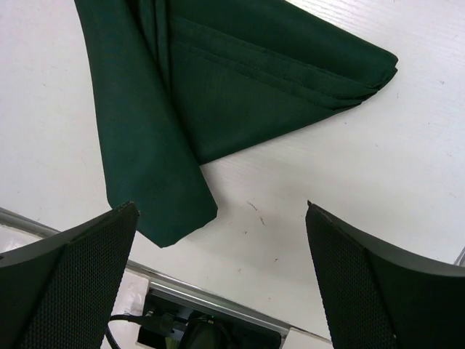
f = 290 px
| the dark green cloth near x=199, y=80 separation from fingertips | 0.194 m |
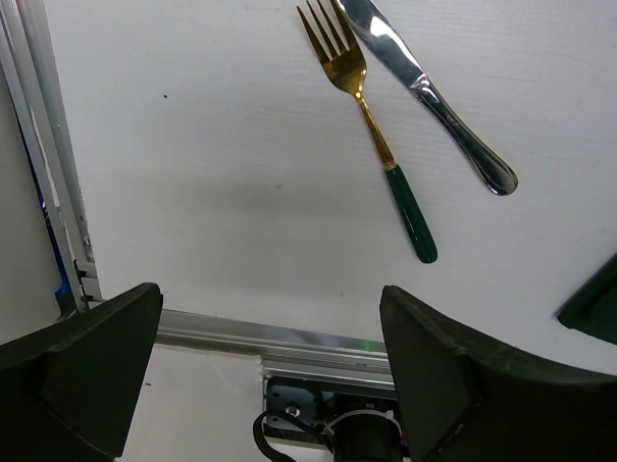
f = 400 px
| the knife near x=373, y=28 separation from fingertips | 0.172 m |
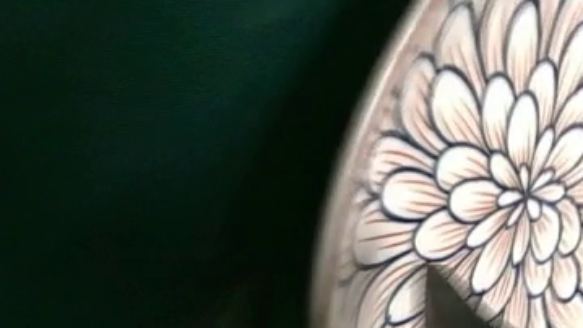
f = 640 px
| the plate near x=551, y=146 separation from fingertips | 0.095 m |
